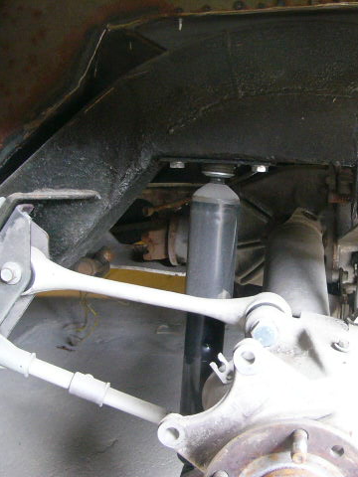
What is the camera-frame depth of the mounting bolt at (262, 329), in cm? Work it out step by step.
Edges: (264, 306), (264, 346)
Physical size across the view ≈ 3.7 cm
Size in the image = 346 − 306 = 40 px
Focal length ≈ 640 px
Depth = focal length × physical size / size in the image = 640 × 3.7 / 40 = 59.2 cm
